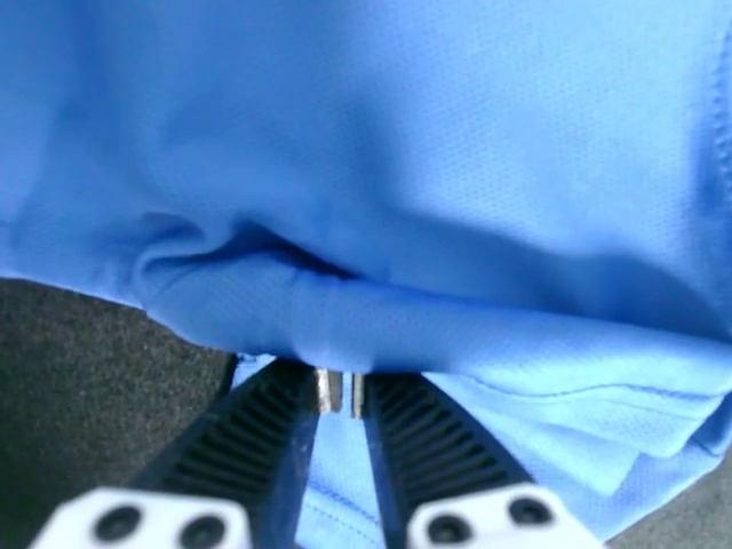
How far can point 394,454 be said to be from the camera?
9.3cm

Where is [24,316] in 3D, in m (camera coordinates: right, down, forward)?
(-0.092, 0.013, 0.143)

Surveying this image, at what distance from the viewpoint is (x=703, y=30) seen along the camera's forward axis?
0.109 meters

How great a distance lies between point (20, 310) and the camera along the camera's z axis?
14.2 cm

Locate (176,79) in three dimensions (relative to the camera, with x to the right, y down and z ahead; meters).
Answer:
(-0.039, -0.040, 0.110)

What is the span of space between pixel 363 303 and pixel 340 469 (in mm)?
59

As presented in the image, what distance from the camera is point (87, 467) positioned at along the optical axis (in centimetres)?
16.1

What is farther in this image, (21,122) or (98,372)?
(98,372)

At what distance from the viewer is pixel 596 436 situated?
136mm

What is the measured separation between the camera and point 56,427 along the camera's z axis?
6.11 inches

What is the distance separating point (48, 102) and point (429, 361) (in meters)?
0.101

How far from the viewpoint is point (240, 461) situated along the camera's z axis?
0.087 metres

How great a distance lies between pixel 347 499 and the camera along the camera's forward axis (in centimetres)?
15.6

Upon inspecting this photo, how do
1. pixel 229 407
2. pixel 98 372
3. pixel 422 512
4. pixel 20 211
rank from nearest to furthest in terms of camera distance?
pixel 422 512, pixel 229 407, pixel 20 211, pixel 98 372

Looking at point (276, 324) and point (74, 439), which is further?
point (74, 439)

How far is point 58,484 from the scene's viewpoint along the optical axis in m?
0.163

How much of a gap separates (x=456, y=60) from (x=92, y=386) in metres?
0.131

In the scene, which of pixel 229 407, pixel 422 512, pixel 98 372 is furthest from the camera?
pixel 98 372

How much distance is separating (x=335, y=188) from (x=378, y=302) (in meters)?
0.028

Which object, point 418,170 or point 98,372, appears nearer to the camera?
point 418,170

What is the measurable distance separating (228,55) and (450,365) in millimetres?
83

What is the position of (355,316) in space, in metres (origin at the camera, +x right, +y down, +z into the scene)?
(-0.001, 0.011, 0.119)

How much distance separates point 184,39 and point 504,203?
0.077 m
